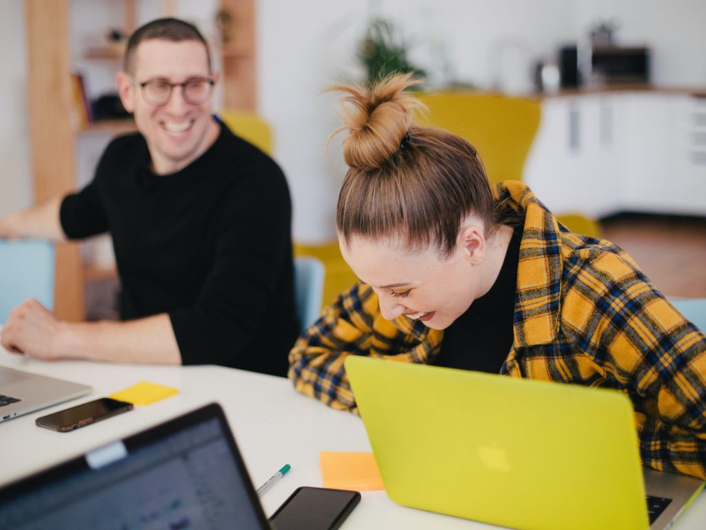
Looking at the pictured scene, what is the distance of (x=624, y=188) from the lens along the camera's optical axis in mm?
6758

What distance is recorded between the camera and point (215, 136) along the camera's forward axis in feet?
6.49

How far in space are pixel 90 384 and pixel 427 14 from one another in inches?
177

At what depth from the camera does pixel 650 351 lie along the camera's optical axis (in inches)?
42.6

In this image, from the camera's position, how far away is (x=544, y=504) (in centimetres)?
93

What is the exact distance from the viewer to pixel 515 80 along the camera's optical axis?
20.4 ft

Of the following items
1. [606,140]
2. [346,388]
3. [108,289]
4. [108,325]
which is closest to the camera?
[346,388]

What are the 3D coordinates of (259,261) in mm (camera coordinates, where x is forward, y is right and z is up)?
(1779, -202, 7)

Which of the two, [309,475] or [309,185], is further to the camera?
[309,185]

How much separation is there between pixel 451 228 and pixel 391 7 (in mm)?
4338

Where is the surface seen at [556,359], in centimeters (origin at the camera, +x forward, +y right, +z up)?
(119, 29, -14)

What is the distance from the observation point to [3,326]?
66.0 inches

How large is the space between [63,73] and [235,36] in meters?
1.12

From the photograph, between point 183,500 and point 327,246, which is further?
point 327,246

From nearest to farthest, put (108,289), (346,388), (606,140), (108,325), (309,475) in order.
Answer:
1. (309,475)
2. (346,388)
3. (108,325)
4. (108,289)
5. (606,140)

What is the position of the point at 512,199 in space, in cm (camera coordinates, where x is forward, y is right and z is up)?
(129, 25, 10)

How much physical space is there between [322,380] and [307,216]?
3.42 metres

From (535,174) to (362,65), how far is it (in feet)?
5.69

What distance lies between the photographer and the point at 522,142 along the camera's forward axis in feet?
11.8

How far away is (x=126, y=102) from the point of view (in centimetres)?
201

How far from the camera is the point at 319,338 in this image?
151 cm

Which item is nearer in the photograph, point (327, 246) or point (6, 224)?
point (6, 224)

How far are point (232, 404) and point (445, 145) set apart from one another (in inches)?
23.0
